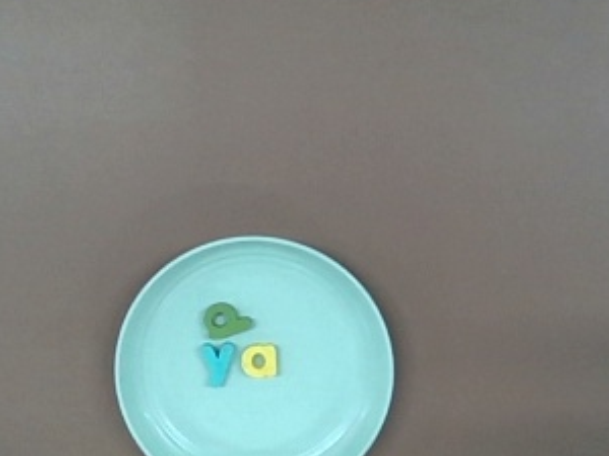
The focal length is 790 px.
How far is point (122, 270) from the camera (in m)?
0.575
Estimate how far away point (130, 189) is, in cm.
56.5
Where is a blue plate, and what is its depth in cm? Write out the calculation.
Location: (254, 349)
Edge pixels: (116, 370), (392, 370)
Size in the image = 392 - 116 = 276 px
Physical size ≈ 19.7 cm
Distance from the camera = focal length * physical size / size in the image = 790 * 19.7 / 276 = 56.4 cm
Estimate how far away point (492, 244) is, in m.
0.564
